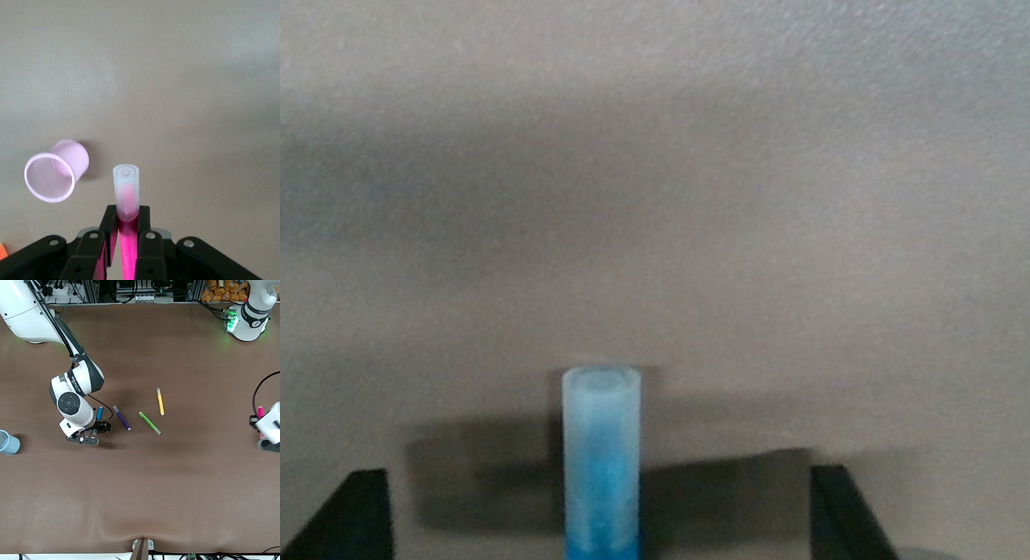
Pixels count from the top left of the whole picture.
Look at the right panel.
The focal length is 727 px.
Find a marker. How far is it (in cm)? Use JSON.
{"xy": [602, 512], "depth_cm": 14.5}
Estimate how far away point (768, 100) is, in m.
0.14
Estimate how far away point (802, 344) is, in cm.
14.7
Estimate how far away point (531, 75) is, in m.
0.14
